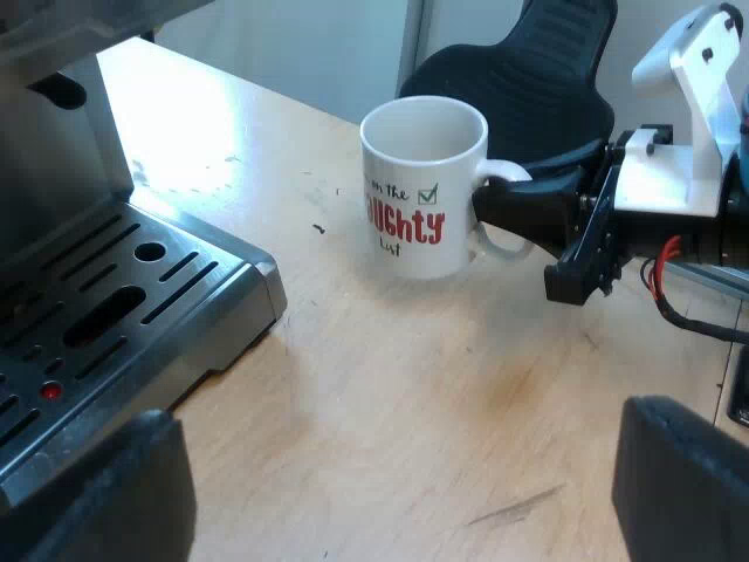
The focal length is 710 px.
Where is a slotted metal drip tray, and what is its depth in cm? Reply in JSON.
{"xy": [107, 316], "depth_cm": 41.2}
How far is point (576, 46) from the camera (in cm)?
119.3
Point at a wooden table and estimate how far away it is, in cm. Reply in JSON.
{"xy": [386, 375], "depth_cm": 47.6}
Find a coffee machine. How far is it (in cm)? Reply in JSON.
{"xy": [53, 164], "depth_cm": 42.4}
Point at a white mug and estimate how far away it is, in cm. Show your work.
Position in the image: (421, 189)
Edges: (374, 108), (470, 234)
Apparent span = √((470 - 374)² + (234 - 108)²) = 158 px
Real span ≈ 10.2 cm
Depth = focal length × real span / apparent span = 710 × 10.2 / 158 = 45.8 cm
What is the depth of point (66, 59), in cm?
26.8
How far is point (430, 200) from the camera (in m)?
0.430
